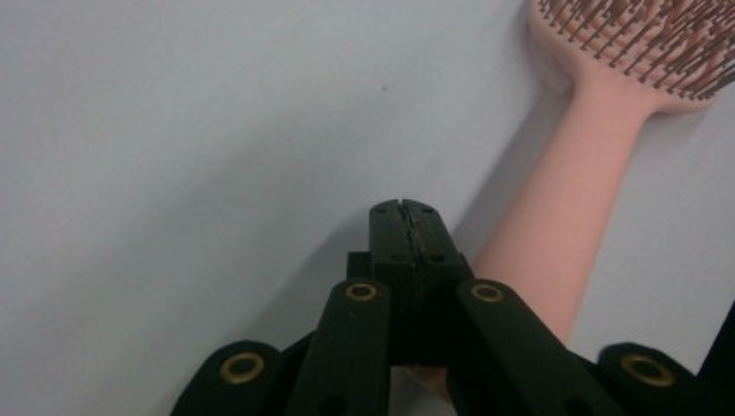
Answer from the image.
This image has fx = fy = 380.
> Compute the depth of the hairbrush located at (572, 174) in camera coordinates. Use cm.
9.1 cm
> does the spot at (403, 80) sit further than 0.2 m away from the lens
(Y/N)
N
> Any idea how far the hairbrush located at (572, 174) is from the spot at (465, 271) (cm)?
3.7 cm
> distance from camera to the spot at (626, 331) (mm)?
113 mm
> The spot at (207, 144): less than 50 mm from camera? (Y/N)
N
